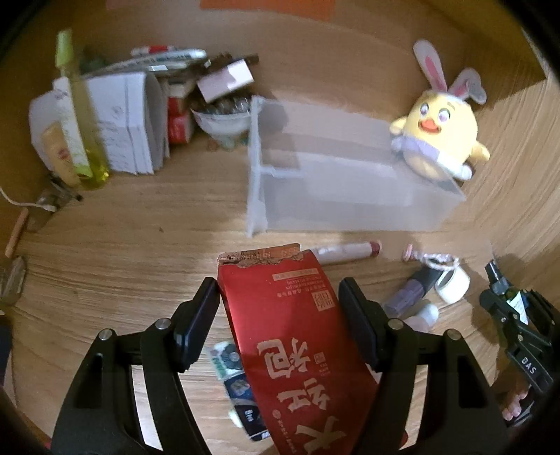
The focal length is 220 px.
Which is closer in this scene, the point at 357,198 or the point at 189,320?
the point at 189,320

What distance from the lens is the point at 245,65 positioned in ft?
0.737

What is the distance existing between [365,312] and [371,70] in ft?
1.327

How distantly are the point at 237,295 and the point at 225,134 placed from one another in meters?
0.246

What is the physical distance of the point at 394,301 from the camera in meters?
0.159

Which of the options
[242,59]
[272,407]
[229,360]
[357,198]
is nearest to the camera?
[272,407]

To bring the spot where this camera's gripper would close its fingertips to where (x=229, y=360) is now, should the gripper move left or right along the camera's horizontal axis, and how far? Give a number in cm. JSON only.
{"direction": "left", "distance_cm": 3.3}

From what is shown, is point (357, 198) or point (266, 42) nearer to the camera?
point (357, 198)

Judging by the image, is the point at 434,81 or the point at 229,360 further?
the point at 434,81

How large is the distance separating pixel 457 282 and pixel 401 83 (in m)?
0.374

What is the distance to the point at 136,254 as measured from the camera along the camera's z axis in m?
0.165

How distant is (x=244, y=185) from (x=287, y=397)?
21.5 cm

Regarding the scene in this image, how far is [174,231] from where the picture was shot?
189 mm

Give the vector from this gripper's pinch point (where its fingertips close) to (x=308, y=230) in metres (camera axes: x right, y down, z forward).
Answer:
(0.028, -0.031, 0.081)

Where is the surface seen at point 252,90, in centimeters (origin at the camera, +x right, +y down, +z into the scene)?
(-4.6, -23.1, 31.0)

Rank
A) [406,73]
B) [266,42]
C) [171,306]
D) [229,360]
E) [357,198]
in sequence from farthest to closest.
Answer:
[406,73]
[266,42]
[357,198]
[171,306]
[229,360]

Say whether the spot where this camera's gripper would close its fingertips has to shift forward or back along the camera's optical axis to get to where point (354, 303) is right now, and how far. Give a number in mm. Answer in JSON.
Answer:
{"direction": "back", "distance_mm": 44}

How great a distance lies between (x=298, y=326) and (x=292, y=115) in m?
0.256

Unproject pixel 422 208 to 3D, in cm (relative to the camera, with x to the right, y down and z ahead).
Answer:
(15.6, -2.0, 19.9)

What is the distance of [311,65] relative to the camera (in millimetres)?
284

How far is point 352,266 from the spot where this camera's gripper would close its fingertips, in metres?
0.095

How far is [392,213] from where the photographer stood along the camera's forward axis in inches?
7.98

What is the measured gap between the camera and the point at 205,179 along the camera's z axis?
241mm

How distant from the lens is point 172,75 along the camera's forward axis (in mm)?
176

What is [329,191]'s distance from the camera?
0.546ft

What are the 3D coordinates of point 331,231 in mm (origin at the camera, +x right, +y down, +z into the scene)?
(54, 5, 218)

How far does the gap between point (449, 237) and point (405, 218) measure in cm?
12.4
